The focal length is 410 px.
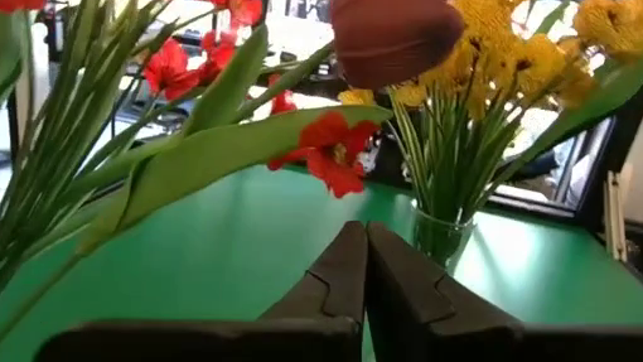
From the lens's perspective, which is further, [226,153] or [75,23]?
[75,23]

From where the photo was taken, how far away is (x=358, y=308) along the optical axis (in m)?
0.064

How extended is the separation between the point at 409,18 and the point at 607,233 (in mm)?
708

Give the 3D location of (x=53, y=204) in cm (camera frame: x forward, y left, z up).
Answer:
(16.5, 10.8, -1.0)

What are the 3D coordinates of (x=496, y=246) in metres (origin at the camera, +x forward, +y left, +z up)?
(0.583, -0.250, -0.094)

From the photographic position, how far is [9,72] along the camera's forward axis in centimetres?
15.0

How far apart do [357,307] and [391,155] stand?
70.5 centimetres

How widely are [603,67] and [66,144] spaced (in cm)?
25.2

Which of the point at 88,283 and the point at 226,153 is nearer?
the point at 226,153

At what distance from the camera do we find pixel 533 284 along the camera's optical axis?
1.637ft

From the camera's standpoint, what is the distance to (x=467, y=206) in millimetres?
250

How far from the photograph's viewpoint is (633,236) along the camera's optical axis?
723mm

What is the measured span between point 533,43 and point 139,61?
185mm

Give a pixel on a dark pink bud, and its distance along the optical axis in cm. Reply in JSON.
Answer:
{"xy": [396, 20], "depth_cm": 12.4}

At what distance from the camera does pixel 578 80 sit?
20.8 centimetres

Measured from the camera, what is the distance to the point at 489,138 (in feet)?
0.752

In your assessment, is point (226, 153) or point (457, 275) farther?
point (457, 275)

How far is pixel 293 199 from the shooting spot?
1.974 ft
